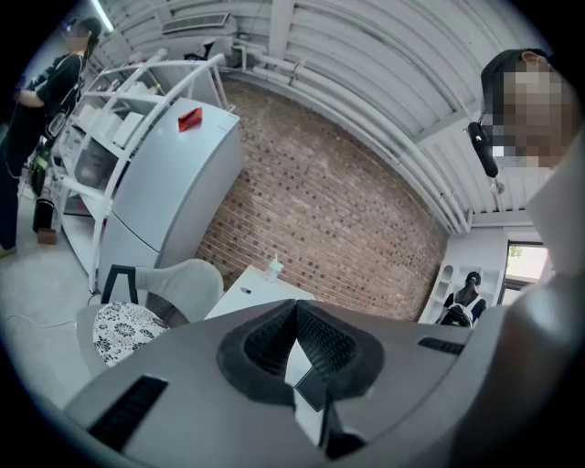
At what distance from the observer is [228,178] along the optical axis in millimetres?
971

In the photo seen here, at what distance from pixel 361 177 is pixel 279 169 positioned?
3.024 ft

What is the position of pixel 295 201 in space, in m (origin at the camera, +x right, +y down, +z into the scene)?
(0.010, -0.292, 1.282)

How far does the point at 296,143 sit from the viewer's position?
1.281 metres

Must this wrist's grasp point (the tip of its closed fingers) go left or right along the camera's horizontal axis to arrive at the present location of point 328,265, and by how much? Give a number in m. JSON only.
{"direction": "right", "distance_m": 0.334}

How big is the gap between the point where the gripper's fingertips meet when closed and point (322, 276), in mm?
1313

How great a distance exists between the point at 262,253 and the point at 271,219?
1.051 ft

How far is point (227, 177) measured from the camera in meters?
0.940

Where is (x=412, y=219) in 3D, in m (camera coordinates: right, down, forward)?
(1.651, -0.176, 1.584)

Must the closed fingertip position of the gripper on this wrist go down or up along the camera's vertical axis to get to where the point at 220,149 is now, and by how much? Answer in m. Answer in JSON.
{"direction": "up", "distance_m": 0.515}

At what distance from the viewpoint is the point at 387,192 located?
1491 millimetres

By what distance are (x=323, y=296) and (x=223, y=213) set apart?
127.1cm

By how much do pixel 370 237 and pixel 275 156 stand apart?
1.326 meters

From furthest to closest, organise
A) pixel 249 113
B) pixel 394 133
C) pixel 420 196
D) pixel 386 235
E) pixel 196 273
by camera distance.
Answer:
pixel 420 196 → pixel 386 235 → pixel 249 113 → pixel 394 133 → pixel 196 273

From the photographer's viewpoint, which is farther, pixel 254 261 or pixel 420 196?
pixel 420 196

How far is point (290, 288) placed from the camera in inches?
41.36

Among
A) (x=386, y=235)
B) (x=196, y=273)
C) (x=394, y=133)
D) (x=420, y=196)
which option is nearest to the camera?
(x=196, y=273)

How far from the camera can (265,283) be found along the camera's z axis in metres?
0.867

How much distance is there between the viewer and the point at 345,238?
1378mm

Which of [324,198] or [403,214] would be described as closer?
[324,198]

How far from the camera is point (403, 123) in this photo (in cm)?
115.0

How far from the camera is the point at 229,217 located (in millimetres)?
1175

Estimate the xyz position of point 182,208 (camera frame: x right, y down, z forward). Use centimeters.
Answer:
(-59.2, -12.4, 60.6)

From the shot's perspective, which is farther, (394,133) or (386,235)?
(386,235)

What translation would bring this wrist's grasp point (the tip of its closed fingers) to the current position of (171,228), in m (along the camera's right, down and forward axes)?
(-0.655, -0.071, 0.473)

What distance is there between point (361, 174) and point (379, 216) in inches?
21.01

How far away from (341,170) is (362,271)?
114.3 centimetres
